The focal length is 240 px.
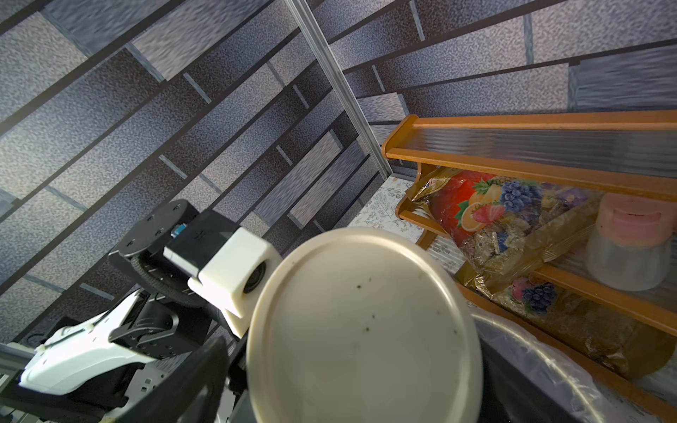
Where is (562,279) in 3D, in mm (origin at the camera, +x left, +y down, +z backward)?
(-292, 82, -313)

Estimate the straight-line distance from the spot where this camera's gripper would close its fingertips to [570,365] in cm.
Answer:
21.2

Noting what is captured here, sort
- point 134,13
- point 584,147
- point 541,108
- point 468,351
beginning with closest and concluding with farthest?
point 468,351 < point 584,147 < point 541,108 < point 134,13

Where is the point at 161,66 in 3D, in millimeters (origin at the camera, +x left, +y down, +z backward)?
(405, -308, -530)

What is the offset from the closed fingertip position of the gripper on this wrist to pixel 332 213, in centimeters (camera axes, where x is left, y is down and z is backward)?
(3.4, -4.9, -80.9)

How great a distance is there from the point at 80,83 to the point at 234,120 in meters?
0.29

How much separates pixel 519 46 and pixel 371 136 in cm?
51.6

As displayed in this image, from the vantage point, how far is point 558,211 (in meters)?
0.33

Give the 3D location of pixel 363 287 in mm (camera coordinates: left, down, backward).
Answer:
(-8, 26, -90)

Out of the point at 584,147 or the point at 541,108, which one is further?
the point at 541,108

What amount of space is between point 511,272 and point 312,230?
0.64 metres

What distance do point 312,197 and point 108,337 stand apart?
2.073 feet

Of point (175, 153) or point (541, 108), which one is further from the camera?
point (175, 153)

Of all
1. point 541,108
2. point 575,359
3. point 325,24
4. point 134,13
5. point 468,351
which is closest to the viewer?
point 468,351

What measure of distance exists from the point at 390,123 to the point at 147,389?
787 mm

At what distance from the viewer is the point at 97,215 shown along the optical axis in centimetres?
54.0

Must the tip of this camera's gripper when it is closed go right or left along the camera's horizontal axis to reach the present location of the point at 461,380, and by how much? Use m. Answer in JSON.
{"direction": "right", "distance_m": 0.037}

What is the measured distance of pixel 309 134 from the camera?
0.77m

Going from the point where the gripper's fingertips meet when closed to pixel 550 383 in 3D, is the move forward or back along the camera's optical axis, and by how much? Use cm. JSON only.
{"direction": "forward", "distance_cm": 9.9}

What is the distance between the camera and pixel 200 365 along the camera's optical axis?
0.264 ft

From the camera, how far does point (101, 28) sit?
0.47 m

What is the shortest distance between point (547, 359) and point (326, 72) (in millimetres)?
789

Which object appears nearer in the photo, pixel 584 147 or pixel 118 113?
pixel 584 147

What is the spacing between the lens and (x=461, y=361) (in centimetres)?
7.7

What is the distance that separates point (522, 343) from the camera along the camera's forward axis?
21.3cm

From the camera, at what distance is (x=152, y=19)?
503 mm

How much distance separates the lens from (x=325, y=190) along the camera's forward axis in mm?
858
